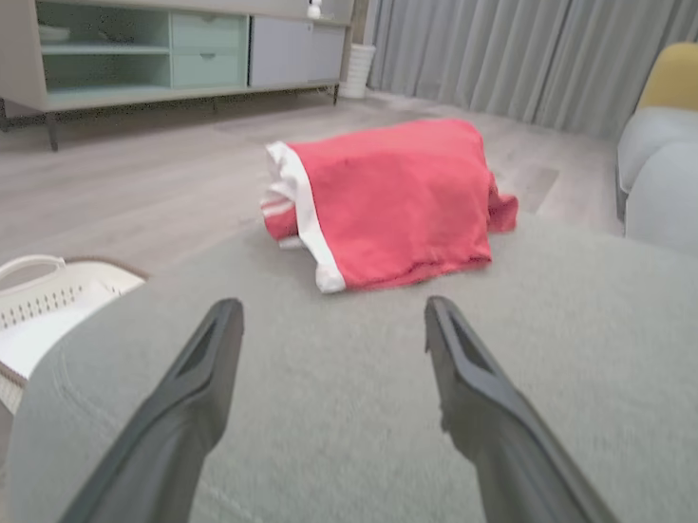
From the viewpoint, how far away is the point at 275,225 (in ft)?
1.192

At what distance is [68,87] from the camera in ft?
5.507

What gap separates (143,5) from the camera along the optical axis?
65.83 inches

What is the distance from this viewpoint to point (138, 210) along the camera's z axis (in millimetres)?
1259

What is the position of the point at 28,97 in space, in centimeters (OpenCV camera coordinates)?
(-106.8, -54.9, 149.4)

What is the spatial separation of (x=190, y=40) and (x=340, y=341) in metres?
2.000

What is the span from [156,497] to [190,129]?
2190mm

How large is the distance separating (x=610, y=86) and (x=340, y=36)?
1.948 meters

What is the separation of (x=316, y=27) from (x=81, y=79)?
4.354ft

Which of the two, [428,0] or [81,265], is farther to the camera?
[428,0]

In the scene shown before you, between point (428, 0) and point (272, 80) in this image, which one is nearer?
point (272, 80)

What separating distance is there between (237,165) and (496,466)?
1.749 m

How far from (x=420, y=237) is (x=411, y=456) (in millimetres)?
161

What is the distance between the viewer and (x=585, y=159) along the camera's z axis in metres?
2.635

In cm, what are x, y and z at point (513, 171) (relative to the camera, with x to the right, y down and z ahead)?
(76.2, -41.9, 219.1)

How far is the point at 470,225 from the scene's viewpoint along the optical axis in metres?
0.362

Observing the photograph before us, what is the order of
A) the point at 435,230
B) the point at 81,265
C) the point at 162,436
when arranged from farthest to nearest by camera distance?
the point at 81,265, the point at 435,230, the point at 162,436

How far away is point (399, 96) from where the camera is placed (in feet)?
12.787

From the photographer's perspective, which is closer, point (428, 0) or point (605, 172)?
point (605, 172)

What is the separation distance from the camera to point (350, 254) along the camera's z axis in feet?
1.075

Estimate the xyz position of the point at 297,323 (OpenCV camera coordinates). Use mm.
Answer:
(-32, 39, 288)

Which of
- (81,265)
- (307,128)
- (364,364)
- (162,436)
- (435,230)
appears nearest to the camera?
(162,436)

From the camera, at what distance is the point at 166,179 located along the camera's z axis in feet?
4.903
